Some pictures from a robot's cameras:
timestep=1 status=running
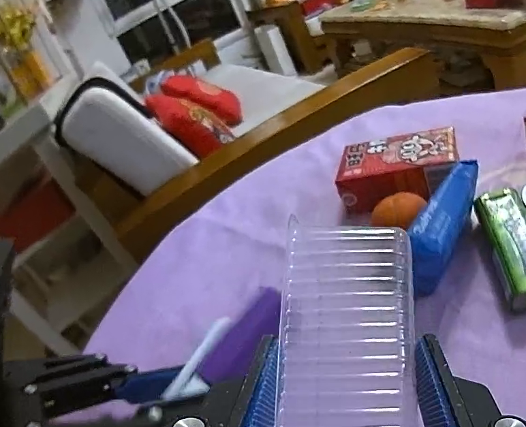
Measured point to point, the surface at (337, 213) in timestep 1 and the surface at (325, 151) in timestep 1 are 4.1 inches apart.
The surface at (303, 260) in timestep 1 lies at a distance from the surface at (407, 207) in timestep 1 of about 5.1 inches.
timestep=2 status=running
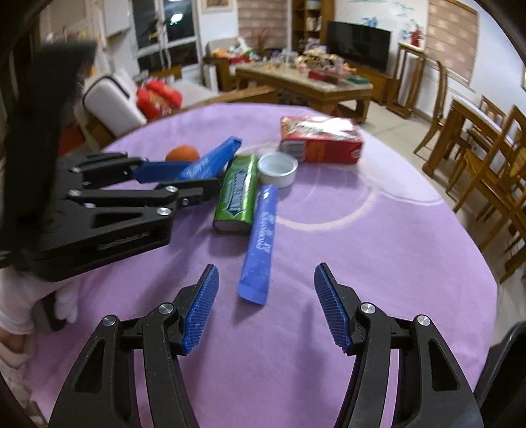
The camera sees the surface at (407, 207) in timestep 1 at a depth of 9.8 inches.
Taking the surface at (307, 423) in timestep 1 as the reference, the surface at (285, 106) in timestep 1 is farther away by 60.7 inches.
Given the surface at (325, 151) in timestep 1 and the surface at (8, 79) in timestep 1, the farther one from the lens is the surface at (8, 79) in timestep 1.
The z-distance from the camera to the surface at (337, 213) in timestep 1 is 12.8 inches.
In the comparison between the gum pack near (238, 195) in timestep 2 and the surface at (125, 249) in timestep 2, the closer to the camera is the surface at (125, 249) in timestep 2.
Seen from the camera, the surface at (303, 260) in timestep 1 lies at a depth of 5.7 inches.
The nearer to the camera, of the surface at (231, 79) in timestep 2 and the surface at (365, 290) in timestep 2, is the surface at (365, 290) in timestep 2.
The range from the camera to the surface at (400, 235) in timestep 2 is 5.8 inches.
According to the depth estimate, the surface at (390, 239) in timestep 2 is 5.8 inches from the camera.
